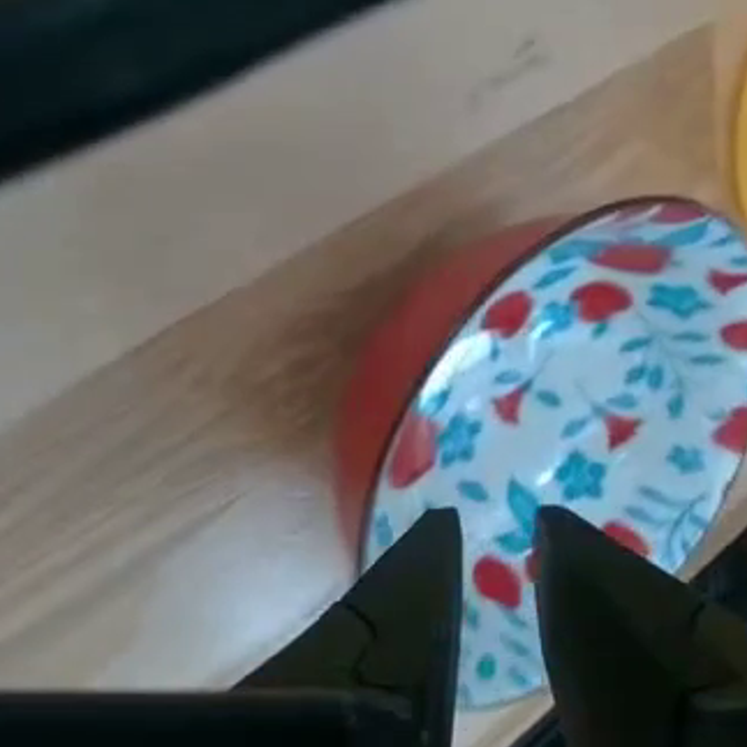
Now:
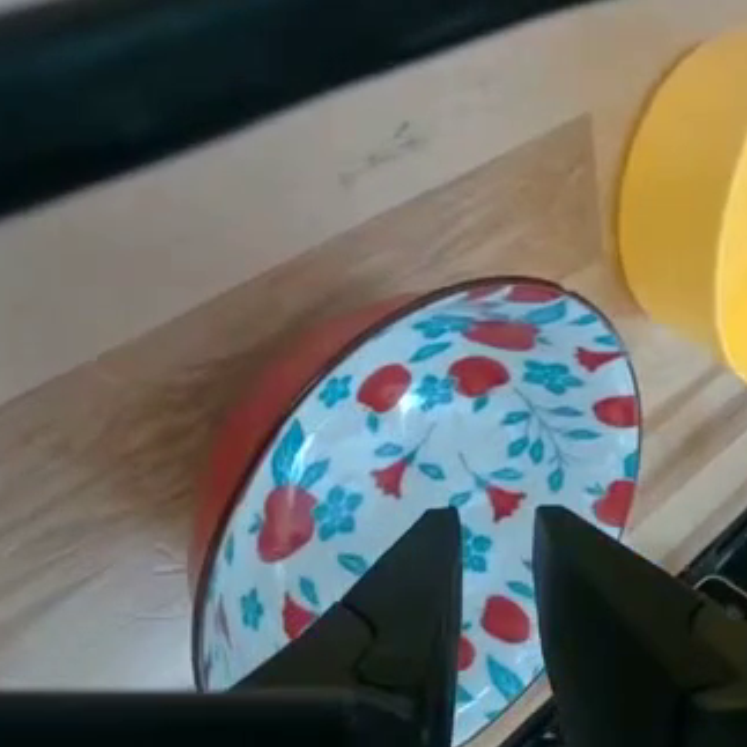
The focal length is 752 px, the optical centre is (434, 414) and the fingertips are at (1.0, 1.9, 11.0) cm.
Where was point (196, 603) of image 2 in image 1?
[356, 526]
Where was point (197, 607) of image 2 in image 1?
[360, 529]
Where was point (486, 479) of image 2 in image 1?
[603, 406]
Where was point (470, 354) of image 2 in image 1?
[594, 279]
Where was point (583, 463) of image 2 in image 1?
[706, 389]
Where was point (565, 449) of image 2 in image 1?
[686, 375]
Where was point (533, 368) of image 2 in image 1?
[660, 292]
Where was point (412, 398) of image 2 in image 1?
[533, 326]
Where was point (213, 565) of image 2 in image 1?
[373, 493]
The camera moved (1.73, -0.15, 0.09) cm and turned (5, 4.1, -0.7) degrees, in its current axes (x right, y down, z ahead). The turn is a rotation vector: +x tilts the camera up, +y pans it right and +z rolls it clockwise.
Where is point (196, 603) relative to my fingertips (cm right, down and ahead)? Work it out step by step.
In image 1: (356, 526)
Lens distortion: small
Corrected for the turn = (356, 526) rotated by (-5, -4.1, 0.7) degrees = (297, 594)
Disparity in x = 297 - 196 = 101 px
Pixels from centre = 297 - 434 = -137 px
Depth = (focal length * move right - pixels from centre * move ahead) / disparity = (752 * 1.73 - (-137) * 0.09) / 101 = (1300.96 - (-12.33)) / 101 = 1313.29 / 101 = 13.0 cm
Right of the camera = (x - centre x) * depth / focal length = (196 - 434) * 13.0 / 752 = -4.1 cm
Down from the camera = (y - centre y) * depth / focal length = (603 - 414) * 13.0 / 752 = 3.3 cm
From the fingertips = (right, down, depth) - fingertips = (-4.1, 3.3, 13.0) - (1.0, 1.9, 11.0) = (-5.1, 1.4, 2.0) cm
Is that point where the fingertips would close? no
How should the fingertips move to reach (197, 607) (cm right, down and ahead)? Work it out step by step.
In image 1: (360, 529)
Lens distortion: small
Corrected for the turn = (360, 529) rotated by (-5, -4.1, 0.7) degrees = (302, 597)
Disparity in x = 302 - 197 = 105 px
Pixels from centre = 302 - 434 = -132 px
Depth = (focal length * move right - pixels from centre * move ahead) / disparity = (752 * 1.73 - (-132) * 0.09) / 105 = (1300.96 - (-11.88)) / 105 = 1312.84 / 105 = 12.5 cm
Right of the camera = (x - centre x) * depth / focal length = (197 - 434) * 12.5 / 752 = -3.9 cm
Down from the camera = (y - centre y) * depth / focal length = (607 - 414) * 12.5 / 752 = 3.2 cm
From the fingertips = (right, down, depth) - fingertips = (-3.9, 3.2, 12.5) - (1.0, 1.9, 11.0) = (-4.9, 1.3, 1.5) cm
Is that point where the fingertips would close? maybe
